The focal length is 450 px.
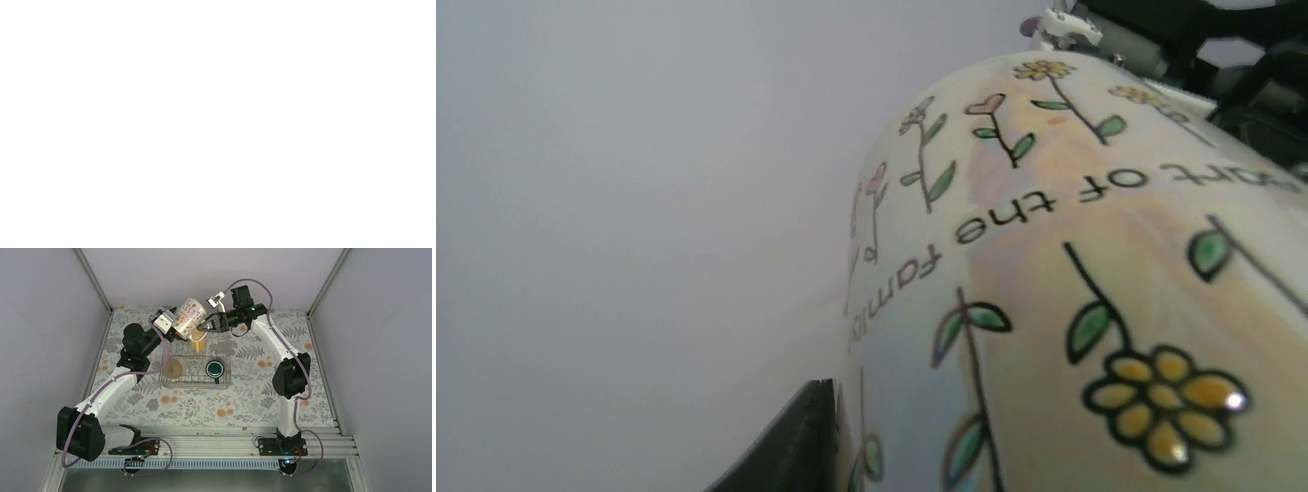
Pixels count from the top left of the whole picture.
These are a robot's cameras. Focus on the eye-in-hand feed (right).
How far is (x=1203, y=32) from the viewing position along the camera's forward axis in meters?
0.188

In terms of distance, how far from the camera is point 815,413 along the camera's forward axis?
0.249ft

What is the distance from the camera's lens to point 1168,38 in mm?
194

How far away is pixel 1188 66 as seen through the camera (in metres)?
0.196

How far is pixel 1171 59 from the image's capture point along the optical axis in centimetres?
19.6

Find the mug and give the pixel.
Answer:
(1074, 308)

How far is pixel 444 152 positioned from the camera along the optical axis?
332 mm

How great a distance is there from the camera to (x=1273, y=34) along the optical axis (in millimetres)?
177
